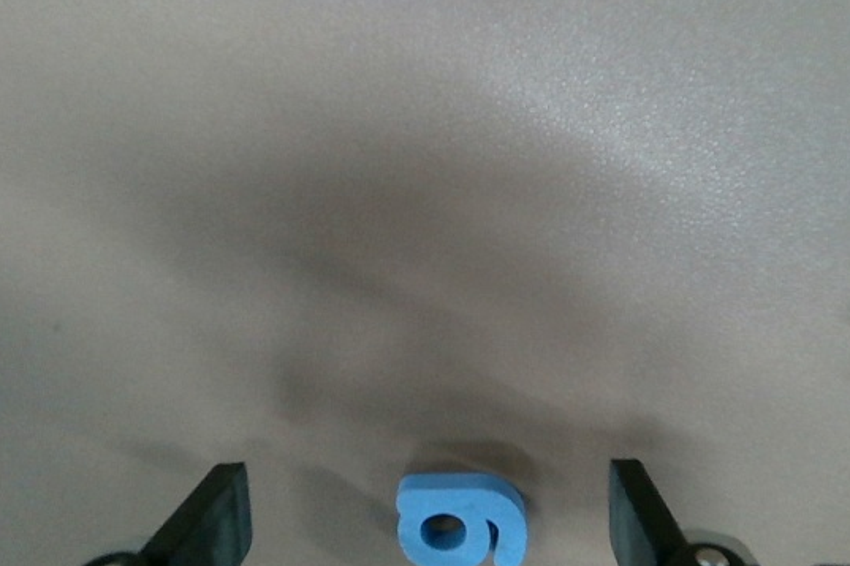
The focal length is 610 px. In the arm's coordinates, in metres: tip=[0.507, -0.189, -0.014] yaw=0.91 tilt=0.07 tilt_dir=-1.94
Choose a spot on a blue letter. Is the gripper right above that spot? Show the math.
Blue letter: pixel (459, 525)
Going straight down, the gripper lands at: (430, 471)
Offset right in the image: about 0.008 m
Offset up in the image: about -0.012 m
Image right, in the arm's axes = (cos(yaw), sin(yaw)) = (cos(0.91), sin(0.91)) = (0.614, 0.790)
Image up, in the arm's axes = (-sin(yaw), cos(yaw)) = (-0.790, 0.614)
Move = offset right * image right + offset up * image up = 0.008 * (0.614, 0.790) + (-0.012) * (-0.790, 0.614) = (0.014, -0.001) m
Target = tip + move = (0.507, -0.189) + (0.014, -0.001) = (0.521, -0.190) m
Distance to move = sqrt(0.014^2 + (-0.001)^2) = 0.014 m
Lined up (within 0.02 m)? 0.014 < 0.02, so yes
